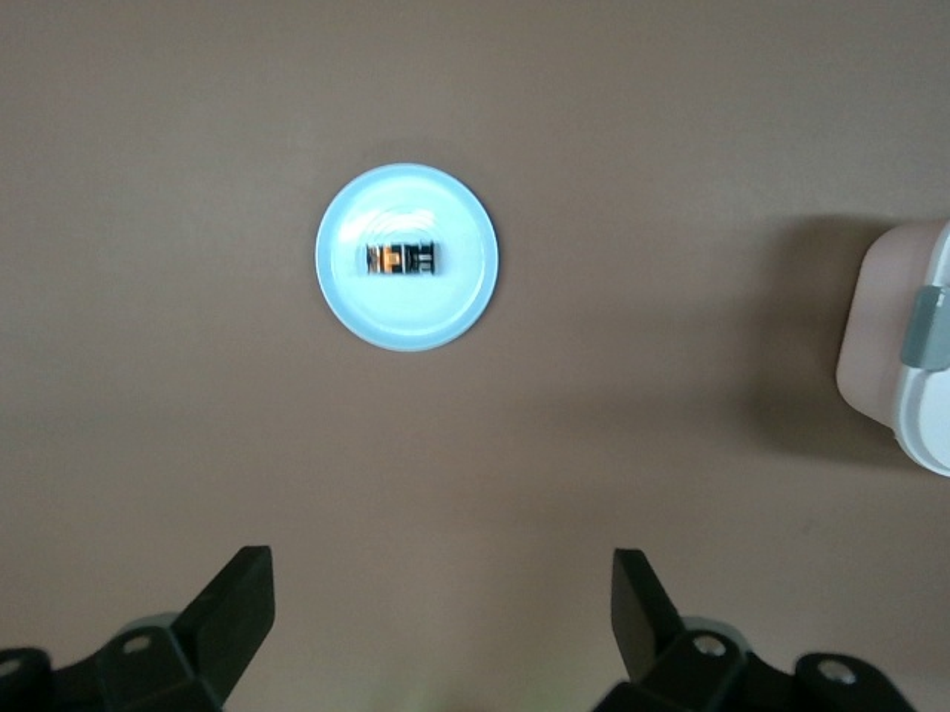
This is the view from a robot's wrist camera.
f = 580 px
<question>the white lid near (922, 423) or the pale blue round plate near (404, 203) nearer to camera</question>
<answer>white lid</answer>
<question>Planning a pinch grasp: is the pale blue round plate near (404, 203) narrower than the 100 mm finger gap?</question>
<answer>No</answer>
